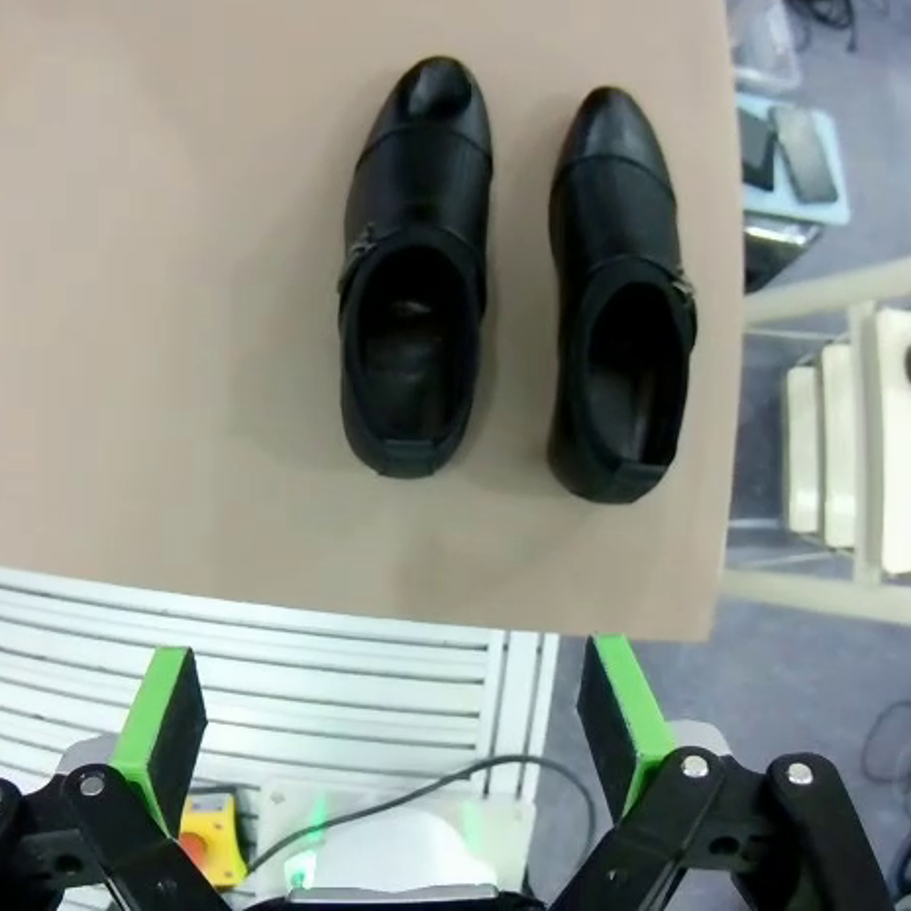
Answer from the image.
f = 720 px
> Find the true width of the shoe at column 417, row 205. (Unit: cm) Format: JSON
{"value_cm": 7.4}
